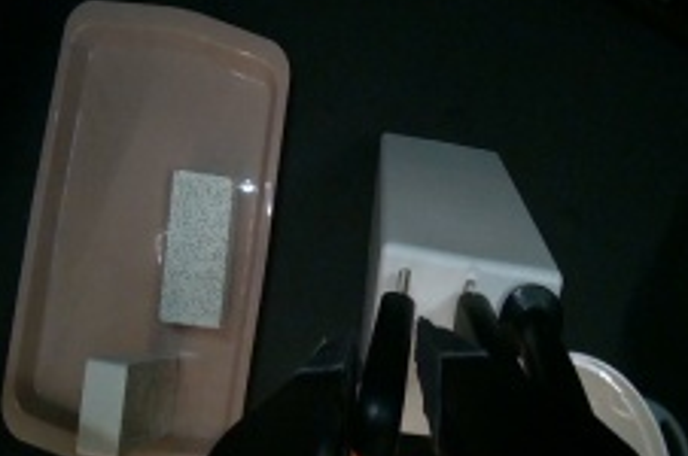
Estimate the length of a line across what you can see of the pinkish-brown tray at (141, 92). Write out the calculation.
Actual span ≈ 15.0 cm
Opposite edges: (33, 223), (264, 260)
Span in the image = √((264 − 33)² + (260 − 223)²) = 234 px
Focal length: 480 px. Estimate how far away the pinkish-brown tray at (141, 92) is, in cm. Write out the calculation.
Distance = focal length × actual span ÷ span in the image = 480 × 15.0 ÷ 234 = 30.8 cm
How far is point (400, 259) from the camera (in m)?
0.183
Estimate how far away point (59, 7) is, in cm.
33.0
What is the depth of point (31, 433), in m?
0.295
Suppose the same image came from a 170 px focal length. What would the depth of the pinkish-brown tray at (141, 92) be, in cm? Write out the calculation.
Distance = focal length × actual span ÷ span in the image = 170 × 15.0 ÷ 234 = 10.9 cm
